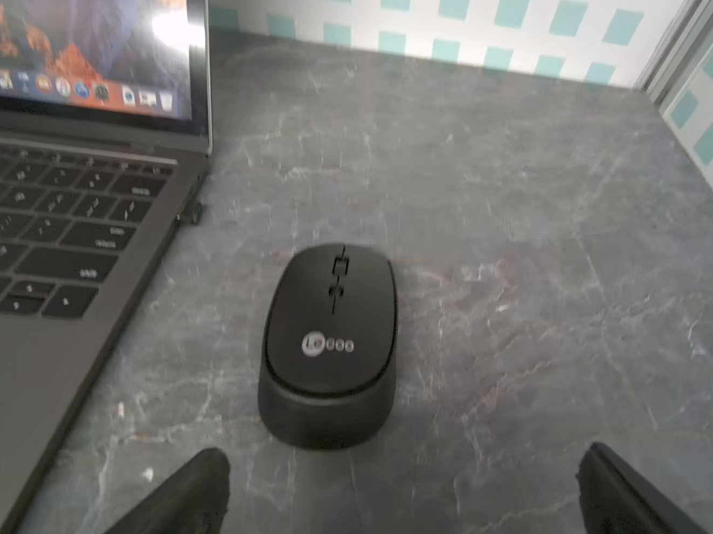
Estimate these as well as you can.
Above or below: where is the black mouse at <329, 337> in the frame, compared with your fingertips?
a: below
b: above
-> b
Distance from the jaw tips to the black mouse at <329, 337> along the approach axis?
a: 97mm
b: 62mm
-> b
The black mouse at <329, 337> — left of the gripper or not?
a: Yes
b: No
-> a
